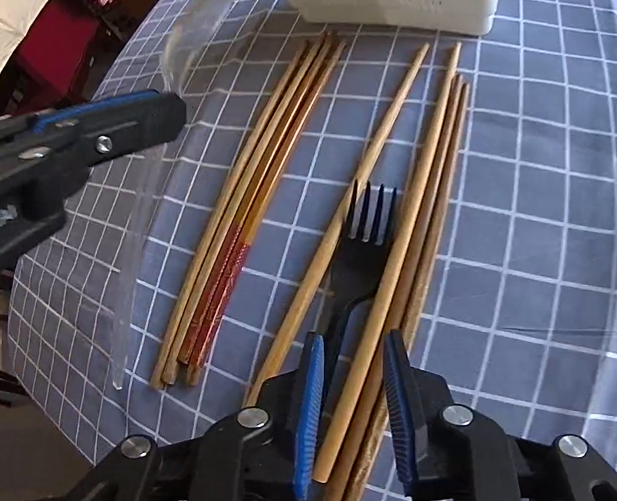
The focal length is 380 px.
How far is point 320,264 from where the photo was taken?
0.589 ft

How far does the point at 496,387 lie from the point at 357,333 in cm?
6.7

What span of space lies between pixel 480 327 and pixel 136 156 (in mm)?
258

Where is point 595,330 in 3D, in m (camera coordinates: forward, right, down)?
(0.127, 0.122, 0.035)

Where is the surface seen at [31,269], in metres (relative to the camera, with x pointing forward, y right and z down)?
(0.291, -0.264, 0.016)

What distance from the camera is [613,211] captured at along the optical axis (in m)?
0.135

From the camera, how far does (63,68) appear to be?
986mm

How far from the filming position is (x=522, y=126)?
6.42 inches

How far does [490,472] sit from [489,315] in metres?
0.102

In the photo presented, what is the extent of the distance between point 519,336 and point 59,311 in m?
0.311

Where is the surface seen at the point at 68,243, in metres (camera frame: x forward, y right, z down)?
(0.272, -0.201, -0.006)

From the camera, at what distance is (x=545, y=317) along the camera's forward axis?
0.138 meters

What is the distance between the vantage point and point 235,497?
54 millimetres

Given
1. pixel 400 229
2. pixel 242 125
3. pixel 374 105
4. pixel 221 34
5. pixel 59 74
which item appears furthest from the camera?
pixel 59 74

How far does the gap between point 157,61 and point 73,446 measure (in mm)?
327

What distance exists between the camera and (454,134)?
0.174m

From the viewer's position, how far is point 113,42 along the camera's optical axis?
1233 millimetres

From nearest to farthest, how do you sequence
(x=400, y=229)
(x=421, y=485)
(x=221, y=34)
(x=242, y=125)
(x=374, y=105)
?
(x=421, y=485)
(x=400, y=229)
(x=374, y=105)
(x=242, y=125)
(x=221, y=34)

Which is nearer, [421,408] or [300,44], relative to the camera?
[421,408]

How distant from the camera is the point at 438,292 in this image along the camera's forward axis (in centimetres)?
15.9

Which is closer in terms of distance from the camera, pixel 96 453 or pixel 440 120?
pixel 440 120

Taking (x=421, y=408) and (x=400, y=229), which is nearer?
(x=421, y=408)

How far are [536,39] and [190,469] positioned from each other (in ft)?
0.842
